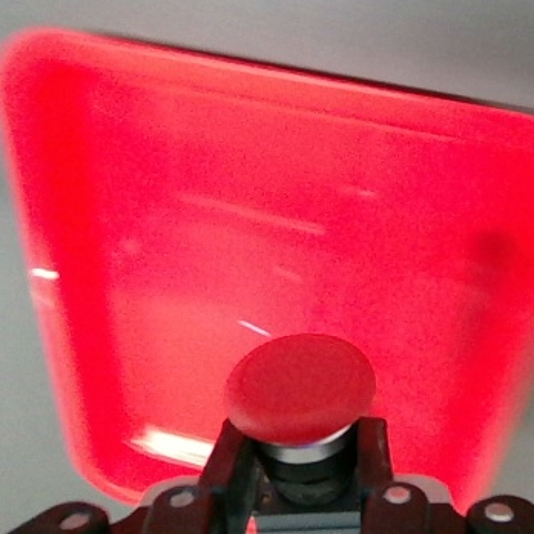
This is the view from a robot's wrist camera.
Is the 6 centimetres opening of the gripper too small for the red button? (Y/N) -> N.
For a robot that picked up the red tray located at (218,204), which way would it carry it to reach the red button, left or right in the frame? -> right
Would getting the red button to the red tray located at (218,204) involve moving it closer to the camera or farther from the camera? -> farther
If the robot picked up the red tray located at (218,204) and carried it over to the red button, would it move up or down in the image? -> down
